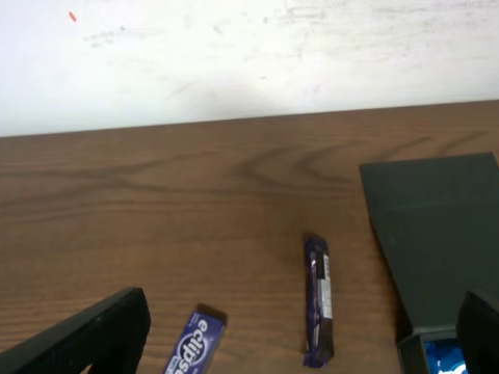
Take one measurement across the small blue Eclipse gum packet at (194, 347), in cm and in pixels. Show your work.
Physical span ~ 3.8 cm
Edges: (179, 340), (211, 355)
Span in the image = sqrt((211 - 179)**2 + (355 - 340)**2) = 35 px
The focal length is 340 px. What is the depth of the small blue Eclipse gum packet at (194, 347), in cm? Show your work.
Depth = focal length * physical span / span in the image = 340 * 3.8 / 35 = 36.9 cm
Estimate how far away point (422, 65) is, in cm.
52.2
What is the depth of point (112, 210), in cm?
46.8
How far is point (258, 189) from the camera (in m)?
0.479
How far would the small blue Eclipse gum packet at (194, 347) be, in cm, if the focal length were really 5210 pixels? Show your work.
Depth = focal length * physical span / span in the image = 5210 * 3.8 / 35 = 565.7 cm
